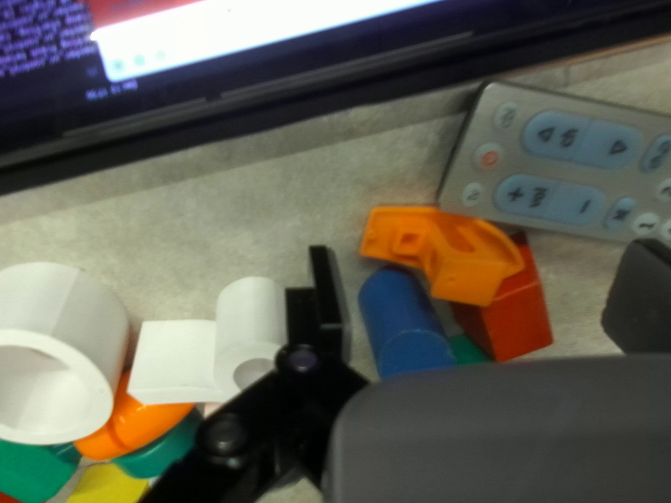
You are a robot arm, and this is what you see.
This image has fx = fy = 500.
Point 225,50 lies at roughly 5.7 inches from the camera.
Measured from the camera, the red wedge at 510,307 is 8.0 inches away.
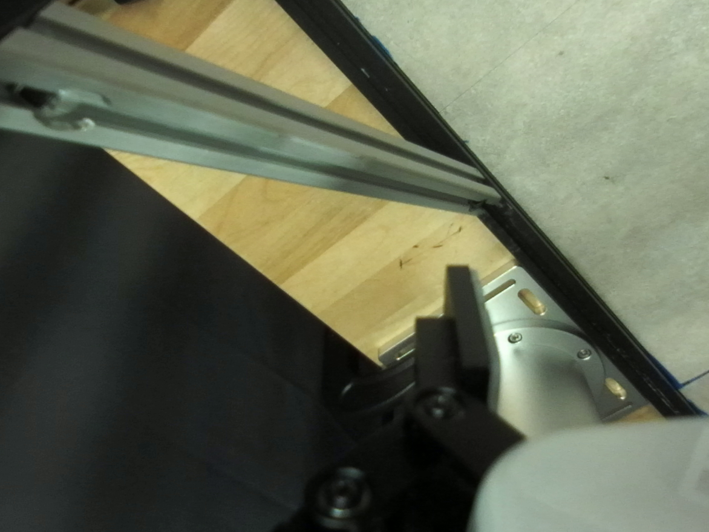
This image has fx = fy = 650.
The metal rail at 251,131 lies at roughly 6.7 inches from the camera.
Measured from the camera, point 206,498 is 18.4 inches away.
